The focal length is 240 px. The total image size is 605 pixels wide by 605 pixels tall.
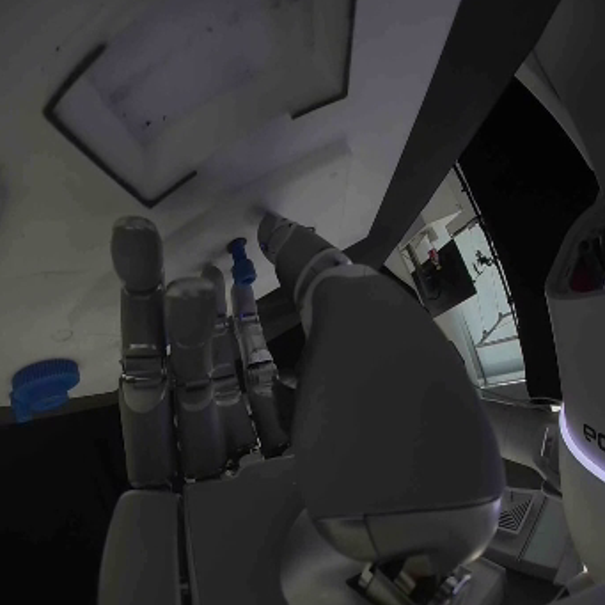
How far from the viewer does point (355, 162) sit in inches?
5.07

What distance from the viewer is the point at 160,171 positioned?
0.055m

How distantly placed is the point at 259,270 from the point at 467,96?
0.183m

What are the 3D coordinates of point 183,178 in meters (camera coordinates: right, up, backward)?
(-0.034, 0.029, -0.061)

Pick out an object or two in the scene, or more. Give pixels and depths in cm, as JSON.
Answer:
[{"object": "thin blue pin", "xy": [238, 265], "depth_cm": 12.5}]

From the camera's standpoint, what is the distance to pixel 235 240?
5.08 inches

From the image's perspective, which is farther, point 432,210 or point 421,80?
point 432,210

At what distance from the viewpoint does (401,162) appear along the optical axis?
158mm

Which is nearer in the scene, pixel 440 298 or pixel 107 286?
pixel 107 286

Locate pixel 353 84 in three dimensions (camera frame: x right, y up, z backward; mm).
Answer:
(20, 69, -79)

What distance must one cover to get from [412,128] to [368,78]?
64 millimetres

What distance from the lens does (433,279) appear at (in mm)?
1552

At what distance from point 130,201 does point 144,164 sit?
3.7 cm

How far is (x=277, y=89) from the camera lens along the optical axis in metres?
0.053

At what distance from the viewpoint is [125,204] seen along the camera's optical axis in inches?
2.95

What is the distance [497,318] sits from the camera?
272.7 centimetres

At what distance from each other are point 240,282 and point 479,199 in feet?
4.594
